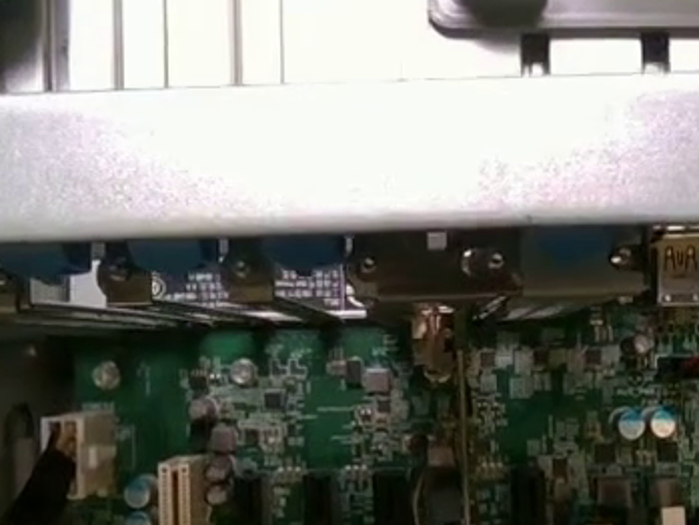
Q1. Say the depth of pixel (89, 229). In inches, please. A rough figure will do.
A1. 4 inches

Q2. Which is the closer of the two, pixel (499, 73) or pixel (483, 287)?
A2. Pixel (483, 287)

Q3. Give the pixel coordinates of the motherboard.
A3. (673, 435)

